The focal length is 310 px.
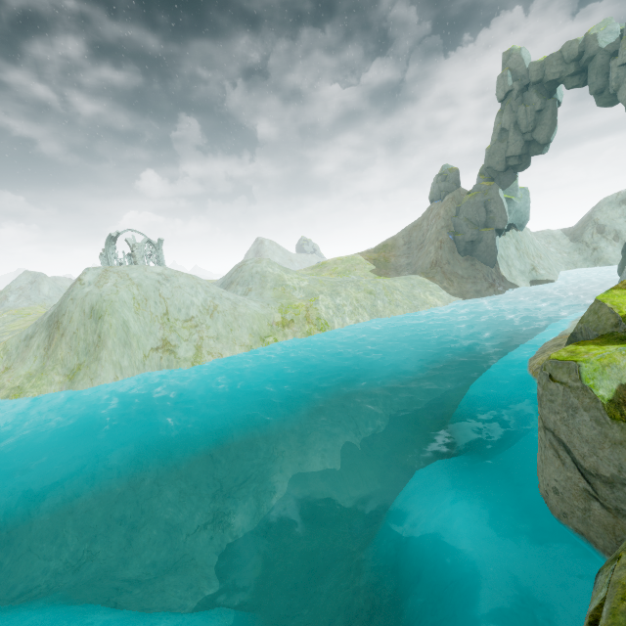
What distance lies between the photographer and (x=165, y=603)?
1340 centimetres

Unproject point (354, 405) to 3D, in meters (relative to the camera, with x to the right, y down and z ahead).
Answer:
(3.46, 7.70, 26.08)

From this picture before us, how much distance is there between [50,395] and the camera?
23.0 m

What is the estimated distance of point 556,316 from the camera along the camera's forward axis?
38.8 m

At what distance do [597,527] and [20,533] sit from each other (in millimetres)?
24133

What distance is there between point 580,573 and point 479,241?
41287 millimetres

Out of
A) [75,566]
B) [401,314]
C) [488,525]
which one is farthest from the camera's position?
[401,314]

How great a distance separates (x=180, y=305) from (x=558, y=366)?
26.8m

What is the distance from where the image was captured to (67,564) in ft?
51.4

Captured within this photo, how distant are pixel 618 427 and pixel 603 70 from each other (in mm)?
45465

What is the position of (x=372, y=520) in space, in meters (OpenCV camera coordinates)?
(3.68, 12.94, 19.48)

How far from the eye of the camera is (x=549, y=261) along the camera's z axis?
49.3 metres

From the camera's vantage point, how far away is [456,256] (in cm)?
4378

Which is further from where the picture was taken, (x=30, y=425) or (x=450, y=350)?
(x=450, y=350)

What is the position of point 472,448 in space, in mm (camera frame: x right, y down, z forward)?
(8163, 6915, 15977)

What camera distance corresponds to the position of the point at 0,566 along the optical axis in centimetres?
1530

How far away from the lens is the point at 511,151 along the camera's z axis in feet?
138

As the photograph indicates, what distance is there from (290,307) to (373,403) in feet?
41.2

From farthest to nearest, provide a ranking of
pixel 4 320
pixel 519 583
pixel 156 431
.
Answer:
pixel 4 320
pixel 156 431
pixel 519 583

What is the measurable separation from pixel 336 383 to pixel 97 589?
19.0 m

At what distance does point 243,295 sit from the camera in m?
35.7

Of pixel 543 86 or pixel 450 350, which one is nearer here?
pixel 450 350
